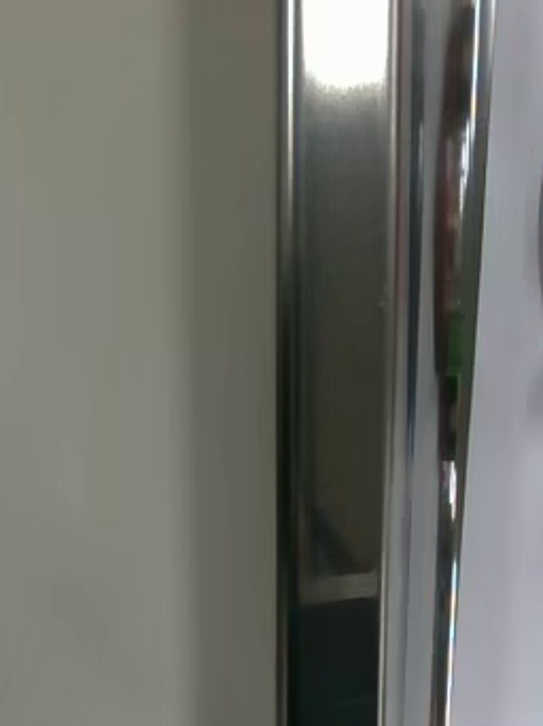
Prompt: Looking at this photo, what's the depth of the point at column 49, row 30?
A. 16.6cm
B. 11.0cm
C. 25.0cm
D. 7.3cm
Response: B.

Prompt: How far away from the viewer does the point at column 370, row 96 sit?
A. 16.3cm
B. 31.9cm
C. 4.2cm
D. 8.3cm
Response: D.

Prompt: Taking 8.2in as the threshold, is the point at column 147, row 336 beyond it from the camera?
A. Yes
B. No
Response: B.

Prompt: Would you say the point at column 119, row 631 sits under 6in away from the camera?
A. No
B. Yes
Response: B.

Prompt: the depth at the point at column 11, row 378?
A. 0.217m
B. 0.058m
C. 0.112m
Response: C.

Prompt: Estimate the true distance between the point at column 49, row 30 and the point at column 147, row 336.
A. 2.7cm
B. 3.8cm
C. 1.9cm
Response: B.

